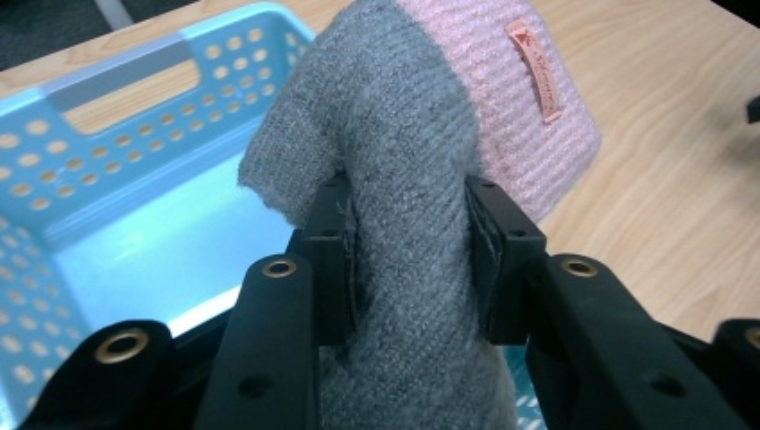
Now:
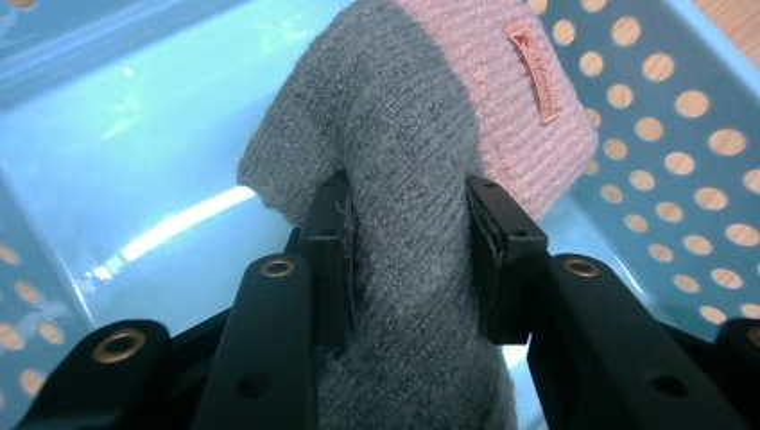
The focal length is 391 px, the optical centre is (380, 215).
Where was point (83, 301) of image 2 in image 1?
hidden
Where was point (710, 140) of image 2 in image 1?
hidden
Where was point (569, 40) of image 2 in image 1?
hidden
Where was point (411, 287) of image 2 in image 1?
moved
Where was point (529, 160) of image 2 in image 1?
moved
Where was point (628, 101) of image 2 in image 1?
hidden
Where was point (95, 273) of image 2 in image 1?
hidden
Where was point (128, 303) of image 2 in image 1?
hidden
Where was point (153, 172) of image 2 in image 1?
[158, 276]
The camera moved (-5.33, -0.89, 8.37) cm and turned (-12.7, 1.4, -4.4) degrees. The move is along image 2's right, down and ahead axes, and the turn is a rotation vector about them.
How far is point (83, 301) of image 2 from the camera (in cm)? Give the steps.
In image 1: hidden, so can't triangulate
Depth ≈ 14.2 cm
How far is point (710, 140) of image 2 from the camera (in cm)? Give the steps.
In image 1: hidden, so can't triangulate
Depth ≈ 11.9 cm
